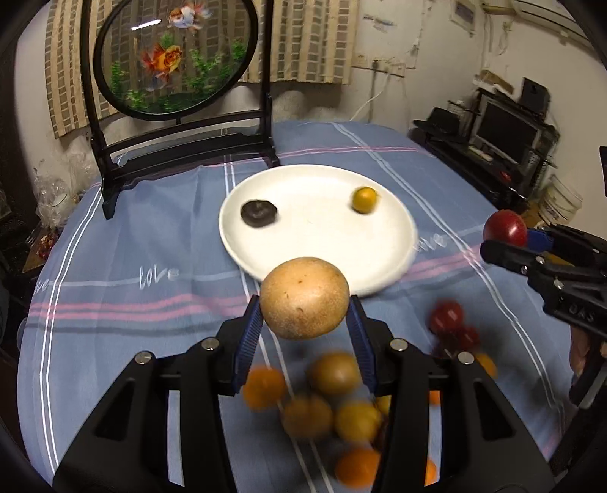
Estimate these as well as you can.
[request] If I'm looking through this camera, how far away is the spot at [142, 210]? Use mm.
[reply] 323 millimetres
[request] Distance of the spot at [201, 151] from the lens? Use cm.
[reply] 40.1 centimetres
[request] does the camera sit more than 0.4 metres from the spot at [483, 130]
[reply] yes
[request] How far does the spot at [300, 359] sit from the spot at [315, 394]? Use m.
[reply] 0.039 metres
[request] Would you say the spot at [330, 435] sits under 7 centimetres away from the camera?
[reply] no
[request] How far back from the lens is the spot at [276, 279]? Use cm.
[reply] 10.5 centimetres
